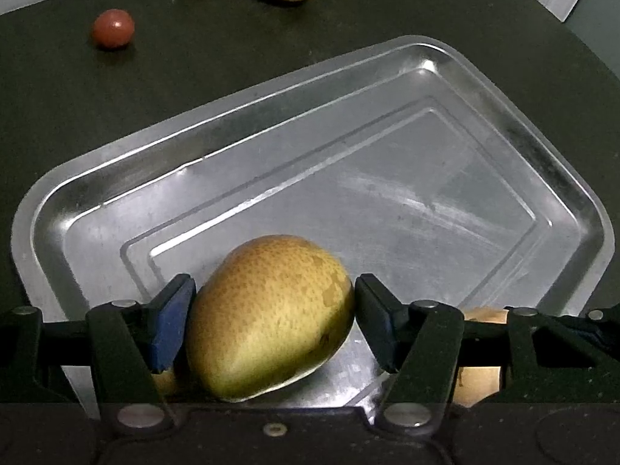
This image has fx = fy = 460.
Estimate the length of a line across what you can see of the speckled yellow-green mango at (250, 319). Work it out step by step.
Real span ~ 5.3 cm
Endpoints: (185, 347), (350, 278)
Span in pixels = sqrt((350 - 185)**2 + (347 - 278)**2) = 179 px
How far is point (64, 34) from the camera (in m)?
0.244
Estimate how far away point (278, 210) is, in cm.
20.1
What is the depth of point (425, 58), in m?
0.286
